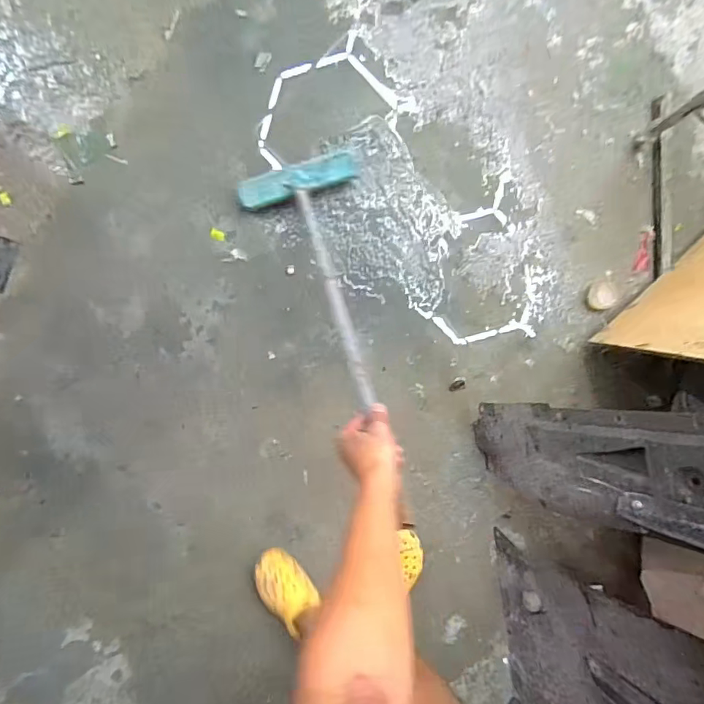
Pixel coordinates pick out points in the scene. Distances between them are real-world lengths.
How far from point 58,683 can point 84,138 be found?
1.219 meters

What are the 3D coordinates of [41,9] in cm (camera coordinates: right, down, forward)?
(-65.3, -70.9, 108.2)

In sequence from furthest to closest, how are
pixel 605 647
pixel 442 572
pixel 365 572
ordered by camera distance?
pixel 442 572
pixel 605 647
pixel 365 572

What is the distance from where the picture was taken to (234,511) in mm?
1066

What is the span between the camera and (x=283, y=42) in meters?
1.094

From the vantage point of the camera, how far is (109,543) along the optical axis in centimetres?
103.6

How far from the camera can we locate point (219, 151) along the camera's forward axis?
3.571 feet

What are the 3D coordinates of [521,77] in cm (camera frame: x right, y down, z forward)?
(35.8, -57.2, 110.0)

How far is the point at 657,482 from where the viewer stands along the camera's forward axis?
695 mm

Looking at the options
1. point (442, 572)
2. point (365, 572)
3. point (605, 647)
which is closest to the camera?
point (365, 572)

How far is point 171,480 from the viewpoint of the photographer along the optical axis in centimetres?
105.8

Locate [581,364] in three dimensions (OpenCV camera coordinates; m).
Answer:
(0.512, 0.034, 1.093)

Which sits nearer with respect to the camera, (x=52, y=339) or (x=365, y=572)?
(x=365, y=572)

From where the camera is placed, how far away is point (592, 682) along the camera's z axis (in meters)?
0.826

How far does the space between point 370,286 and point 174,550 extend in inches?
29.08

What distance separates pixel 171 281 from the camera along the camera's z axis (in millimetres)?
1076

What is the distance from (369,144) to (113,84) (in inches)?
21.76

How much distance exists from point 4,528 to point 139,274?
2.117 ft

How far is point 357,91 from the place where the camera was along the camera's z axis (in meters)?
1.102

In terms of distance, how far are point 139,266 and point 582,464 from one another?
0.974m

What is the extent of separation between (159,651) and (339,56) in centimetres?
138.2

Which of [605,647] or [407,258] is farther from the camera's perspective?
[407,258]

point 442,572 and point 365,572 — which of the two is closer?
point 365,572
